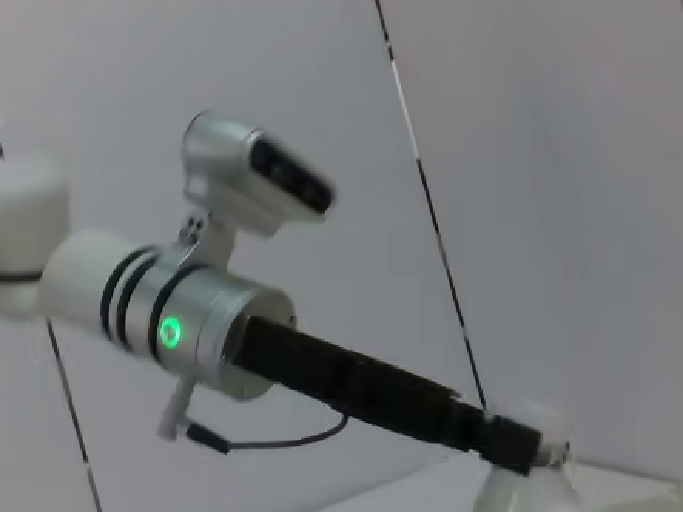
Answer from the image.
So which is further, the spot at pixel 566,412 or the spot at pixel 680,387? the spot at pixel 566,412
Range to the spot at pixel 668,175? about 68.4 cm
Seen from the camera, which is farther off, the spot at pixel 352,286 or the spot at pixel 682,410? the spot at pixel 352,286
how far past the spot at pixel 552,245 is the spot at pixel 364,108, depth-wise about 15.3 cm
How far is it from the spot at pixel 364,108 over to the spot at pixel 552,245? about 26.9 cm
